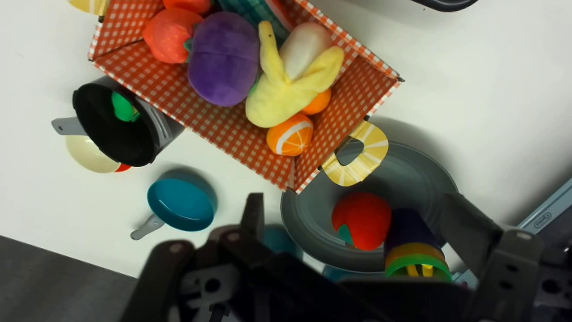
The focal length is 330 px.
Planning a pinch grasp on the fruit: how wide is it? I need it in cm. Leave out the unit.
7.8
Estimate the distance between the camera and the purple plush eggplant. I need it in cm. Leave out the unit.
29.5
I need to know which is nearer the camera, the box or the plate.
box
